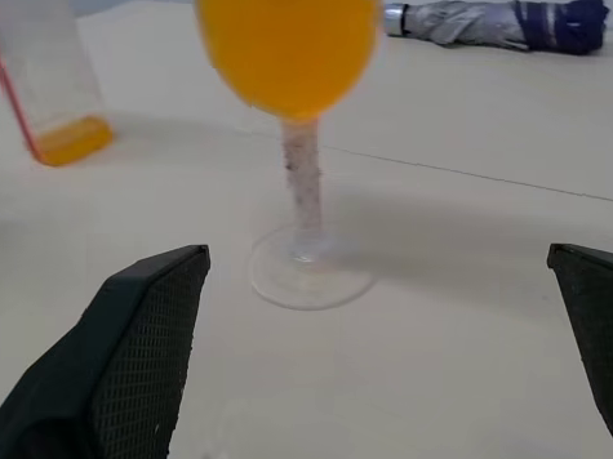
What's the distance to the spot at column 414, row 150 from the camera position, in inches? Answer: 13.9 in.
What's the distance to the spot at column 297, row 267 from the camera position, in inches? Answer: 10.2 in.
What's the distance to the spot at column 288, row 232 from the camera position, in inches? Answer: 11.2 in.
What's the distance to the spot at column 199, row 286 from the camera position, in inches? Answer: 3.9 in.
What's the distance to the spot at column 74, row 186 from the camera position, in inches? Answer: 13.8 in.
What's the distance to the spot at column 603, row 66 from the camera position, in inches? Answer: 18.2 in.
